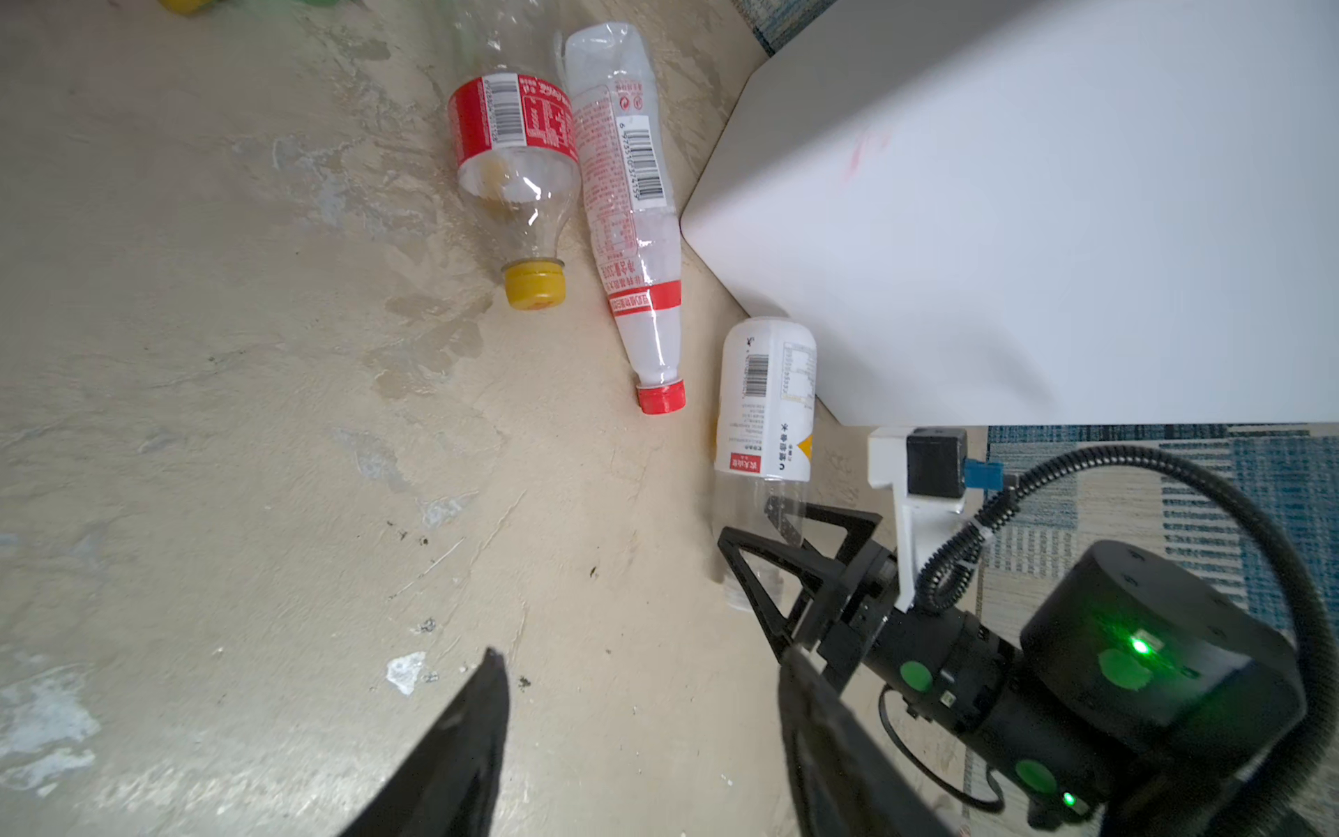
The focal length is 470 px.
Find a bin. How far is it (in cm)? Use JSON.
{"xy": [1015, 216], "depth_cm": 23.0}
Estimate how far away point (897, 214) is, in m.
0.26
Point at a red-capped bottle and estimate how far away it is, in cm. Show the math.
Position in the image: (631, 216)
Edges: (589, 226), (676, 211)
Apparent span = sqrt((676 - 589)^2 + (226 - 211)^2) = 88 px
Real span: about 5.1 cm
Depth = focal length * real span / apparent span = 470 * 5.1 / 88 = 27.2 cm
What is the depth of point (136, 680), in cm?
16.6
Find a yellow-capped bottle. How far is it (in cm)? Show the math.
Position in the image: (517, 158)
Edges: (456, 161), (575, 142)
Apparent span = sqrt((575 - 456)^2 + (161 - 142)^2) = 121 px
Real span: about 5.6 cm
Depth = focal length * real span / apparent span = 470 * 5.6 / 121 = 21.8 cm
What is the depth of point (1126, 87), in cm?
17.6
